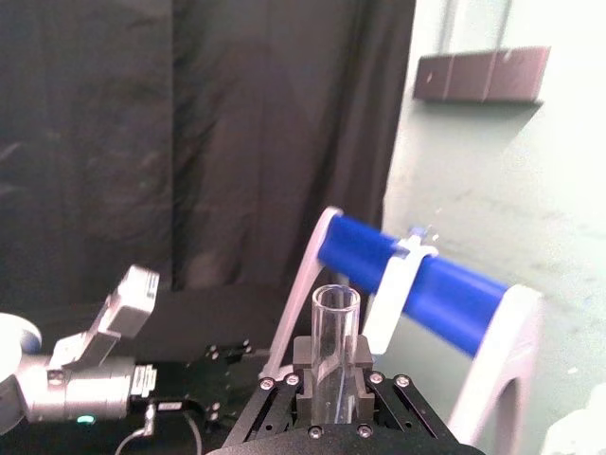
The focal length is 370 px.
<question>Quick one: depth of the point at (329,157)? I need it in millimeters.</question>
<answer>Close to 863 mm.</answer>
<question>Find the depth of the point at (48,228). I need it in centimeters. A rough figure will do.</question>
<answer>65 cm.</answer>
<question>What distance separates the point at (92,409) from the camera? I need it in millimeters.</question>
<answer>I'd estimate 344 mm.</answer>
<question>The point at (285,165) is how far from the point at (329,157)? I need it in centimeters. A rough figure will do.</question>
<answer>Best guess: 10 cm.</answer>
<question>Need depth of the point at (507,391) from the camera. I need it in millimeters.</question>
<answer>It's roughly 356 mm from the lens.</answer>
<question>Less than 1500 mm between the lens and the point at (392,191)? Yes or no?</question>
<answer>yes</answer>
